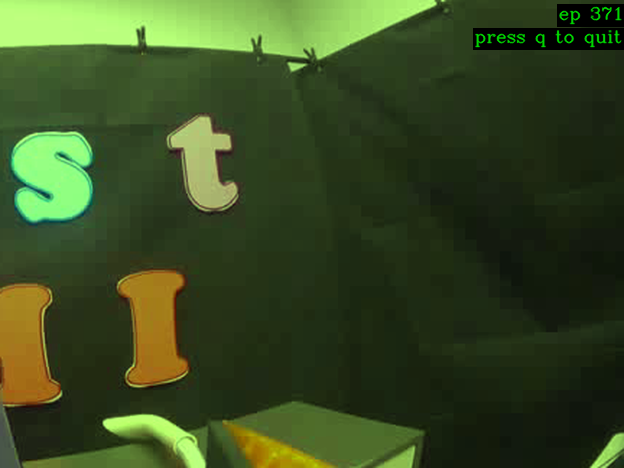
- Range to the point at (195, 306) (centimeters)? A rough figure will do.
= 119
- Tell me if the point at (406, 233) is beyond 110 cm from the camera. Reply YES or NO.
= YES.
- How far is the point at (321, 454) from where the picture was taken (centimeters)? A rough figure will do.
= 65
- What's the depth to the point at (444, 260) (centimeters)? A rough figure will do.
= 134
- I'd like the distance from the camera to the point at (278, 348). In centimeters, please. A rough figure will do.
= 133
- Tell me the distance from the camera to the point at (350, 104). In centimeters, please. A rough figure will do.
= 154
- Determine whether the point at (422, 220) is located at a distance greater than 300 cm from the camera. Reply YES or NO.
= NO.
